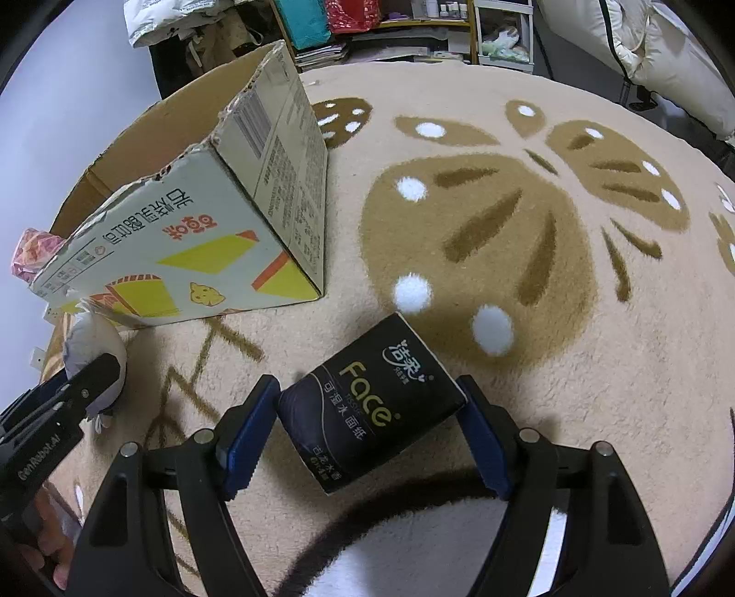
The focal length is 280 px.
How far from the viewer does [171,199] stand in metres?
0.08

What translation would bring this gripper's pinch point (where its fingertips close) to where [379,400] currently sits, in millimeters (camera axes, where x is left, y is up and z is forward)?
(-3, 2, -31)

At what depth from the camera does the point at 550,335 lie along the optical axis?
4.92 inches

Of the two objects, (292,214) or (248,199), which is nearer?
(248,199)

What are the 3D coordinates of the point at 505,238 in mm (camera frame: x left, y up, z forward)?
(-84, 40, 154)

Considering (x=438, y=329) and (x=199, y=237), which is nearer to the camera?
(x=199, y=237)

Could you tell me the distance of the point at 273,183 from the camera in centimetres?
10.4

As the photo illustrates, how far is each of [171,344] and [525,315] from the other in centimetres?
23.1

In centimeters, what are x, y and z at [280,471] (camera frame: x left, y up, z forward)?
(4.4, -8.7, 12.4)

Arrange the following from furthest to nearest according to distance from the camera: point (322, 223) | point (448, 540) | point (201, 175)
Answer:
point (322, 223) → point (448, 540) → point (201, 175)

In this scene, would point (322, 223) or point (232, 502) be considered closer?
point (232, 502)

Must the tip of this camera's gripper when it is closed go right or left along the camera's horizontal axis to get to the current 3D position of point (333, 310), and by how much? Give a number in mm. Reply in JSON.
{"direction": "left", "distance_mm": 20}

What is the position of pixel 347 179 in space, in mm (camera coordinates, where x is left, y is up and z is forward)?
(14, 93, 197)

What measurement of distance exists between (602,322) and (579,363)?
1.23 inches

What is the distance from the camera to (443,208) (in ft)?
0.56

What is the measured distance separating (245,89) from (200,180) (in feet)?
0.14

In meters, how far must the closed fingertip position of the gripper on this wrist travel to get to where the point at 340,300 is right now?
0.05

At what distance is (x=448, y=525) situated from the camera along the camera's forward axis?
9.7 cm

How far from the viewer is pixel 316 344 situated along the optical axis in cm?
15.1

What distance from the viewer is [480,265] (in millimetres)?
150

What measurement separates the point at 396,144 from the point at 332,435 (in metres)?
0.21

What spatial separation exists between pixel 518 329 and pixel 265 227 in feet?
0.42

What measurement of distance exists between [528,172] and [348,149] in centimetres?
14.6

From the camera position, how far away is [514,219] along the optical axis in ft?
0.52

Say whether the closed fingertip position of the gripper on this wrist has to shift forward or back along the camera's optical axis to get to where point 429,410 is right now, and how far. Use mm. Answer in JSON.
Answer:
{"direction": "back", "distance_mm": 35}

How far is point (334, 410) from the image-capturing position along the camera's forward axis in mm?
99

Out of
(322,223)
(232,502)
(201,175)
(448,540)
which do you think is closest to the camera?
(201,175)
